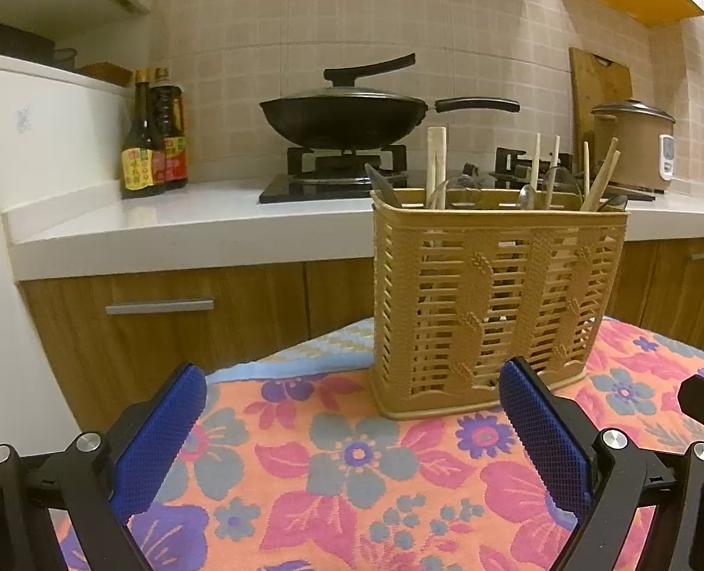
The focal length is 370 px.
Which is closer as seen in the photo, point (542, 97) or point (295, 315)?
point (295, 315)

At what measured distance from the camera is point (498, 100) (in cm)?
60.9

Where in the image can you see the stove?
(306, 187)

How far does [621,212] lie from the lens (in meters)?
0.203

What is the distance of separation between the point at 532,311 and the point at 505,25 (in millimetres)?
1049

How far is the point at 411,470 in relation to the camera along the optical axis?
0.200 m

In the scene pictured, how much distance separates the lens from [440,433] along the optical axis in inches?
8.98

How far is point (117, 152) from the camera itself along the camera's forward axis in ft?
2.052

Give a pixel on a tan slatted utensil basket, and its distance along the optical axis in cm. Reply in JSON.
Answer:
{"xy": [493, 304], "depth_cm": 21.4}

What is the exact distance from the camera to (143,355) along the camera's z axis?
0.410 metres

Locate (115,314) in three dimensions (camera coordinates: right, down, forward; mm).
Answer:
(-289, 40, 381)

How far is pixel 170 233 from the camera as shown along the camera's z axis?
348 millimetres

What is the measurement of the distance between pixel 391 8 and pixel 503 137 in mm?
495

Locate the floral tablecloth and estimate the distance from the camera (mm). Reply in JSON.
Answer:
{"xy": [353, 470], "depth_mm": 202}

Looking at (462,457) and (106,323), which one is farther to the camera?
(106,323)

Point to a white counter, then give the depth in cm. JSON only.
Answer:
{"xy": [188, 224], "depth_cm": 34.8}

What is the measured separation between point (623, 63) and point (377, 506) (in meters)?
1.542

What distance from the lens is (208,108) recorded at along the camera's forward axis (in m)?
0.813

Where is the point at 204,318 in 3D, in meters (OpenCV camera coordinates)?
(-0.172, 0.040, 0.401)

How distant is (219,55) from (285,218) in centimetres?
71.5

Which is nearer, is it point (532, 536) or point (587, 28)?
point (532, 536)
